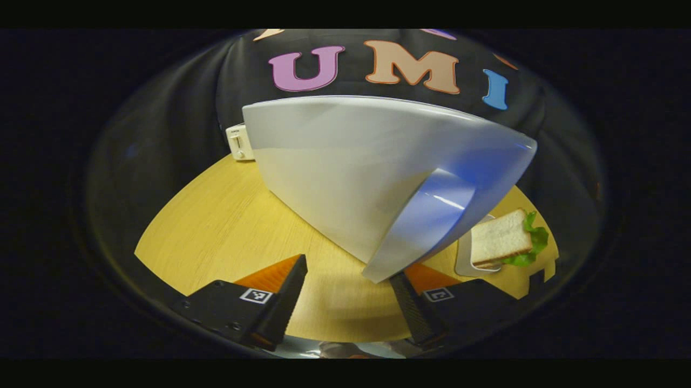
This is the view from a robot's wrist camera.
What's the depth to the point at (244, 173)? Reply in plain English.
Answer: The point at (244, 173) sits 402mm from the camera.
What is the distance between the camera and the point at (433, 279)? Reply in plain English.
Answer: The point at (433, 279) has a depth from the camera of 93mm.
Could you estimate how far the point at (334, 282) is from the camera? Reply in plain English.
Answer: From where the picture was taken, the point at (334, 282) is about 199mm away.
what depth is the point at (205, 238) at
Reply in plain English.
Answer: The depth of the point at (205, 238) is 227mm.
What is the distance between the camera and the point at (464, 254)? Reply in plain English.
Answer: The distance between the lens and the point at (464, 254) is 197mm.
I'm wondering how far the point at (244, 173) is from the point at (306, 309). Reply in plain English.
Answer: The real-world distance between the point at (306, 309) and the point at (244, 173) is approximately 397mm.
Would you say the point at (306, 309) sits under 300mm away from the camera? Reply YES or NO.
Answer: YES.
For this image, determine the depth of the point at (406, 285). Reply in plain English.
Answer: Relative to the camera, the point at (406, 285) sits at a depth of 92mm.
